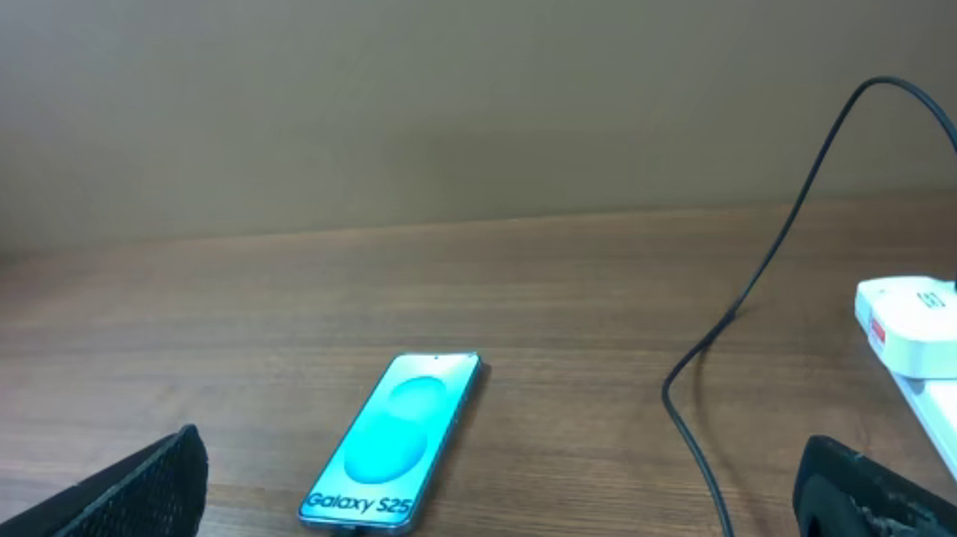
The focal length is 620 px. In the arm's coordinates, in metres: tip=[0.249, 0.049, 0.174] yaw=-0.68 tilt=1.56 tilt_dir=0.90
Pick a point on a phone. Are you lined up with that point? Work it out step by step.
Phone: pixel (365, 494)
Spot straight below the gripper: below the image
Gap right in the image: about -0.107 m
Gap up in the image: about 0.171 m
Image right, in the arm's axes = (cos(yaw), sin(yaw)) = (cos(-0.68), sin(-0.68)) = (0.778, -0.629)
Image up, in the arm's axes = (-sin(yaw), cos(yaw)) = (0.629, 0.778)
Move = gap right * image right + gap up * image up = -0.107 * (0.778, -0.629) + 0.171 * (0.629, 0.778) = (0.024, 0.200) m
Goal = tip + move = (0.249, 0.049) + (0.024, 0.200) = (0.273, 0.249) m
Distance to move = sqrt(0.024^2 + 0.200^2) = 0.201 m
Lined up (within 0.02 m)? 0.201 >= 0.02, so no
